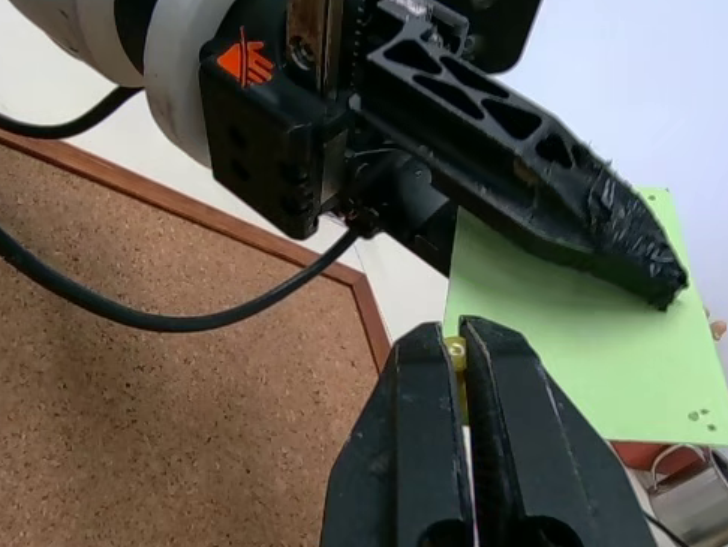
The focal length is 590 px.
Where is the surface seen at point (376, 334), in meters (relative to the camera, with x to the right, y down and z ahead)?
(0.008, 0.036, 0.349)

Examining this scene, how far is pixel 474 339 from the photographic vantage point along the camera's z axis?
0.090m

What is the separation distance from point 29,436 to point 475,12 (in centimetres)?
17.8

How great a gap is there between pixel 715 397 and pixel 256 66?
113mm

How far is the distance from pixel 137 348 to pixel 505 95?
170 millimetres

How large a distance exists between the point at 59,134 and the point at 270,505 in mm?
168

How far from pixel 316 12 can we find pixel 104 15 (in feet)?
0.226

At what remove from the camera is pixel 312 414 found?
0.268 meters

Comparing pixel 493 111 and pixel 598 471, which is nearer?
pixel 598 471

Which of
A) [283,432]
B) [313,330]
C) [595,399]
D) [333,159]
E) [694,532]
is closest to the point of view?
[595,399]

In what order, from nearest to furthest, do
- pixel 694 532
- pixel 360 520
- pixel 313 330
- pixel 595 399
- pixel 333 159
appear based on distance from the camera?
pixel 360 520, pixel 595 399, pixel 333 159, pixel 313 330, pixel 694 532

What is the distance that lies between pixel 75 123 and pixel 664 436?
21.9cm

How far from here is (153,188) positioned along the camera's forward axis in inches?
11.70

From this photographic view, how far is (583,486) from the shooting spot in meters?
0.060

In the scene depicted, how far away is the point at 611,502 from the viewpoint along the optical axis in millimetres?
59

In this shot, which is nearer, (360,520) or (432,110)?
(360,520)

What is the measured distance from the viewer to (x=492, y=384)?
7.6cm

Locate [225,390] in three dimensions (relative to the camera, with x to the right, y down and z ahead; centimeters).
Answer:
(-5.6, 4.8, 24.2)

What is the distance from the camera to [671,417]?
0.355ft

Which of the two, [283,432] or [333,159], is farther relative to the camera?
[283,432]

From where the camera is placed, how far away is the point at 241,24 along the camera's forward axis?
5.01 inches

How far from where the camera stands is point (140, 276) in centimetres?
25.2

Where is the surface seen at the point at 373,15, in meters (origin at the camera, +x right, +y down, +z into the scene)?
(0.002, -0.056, 0.128)
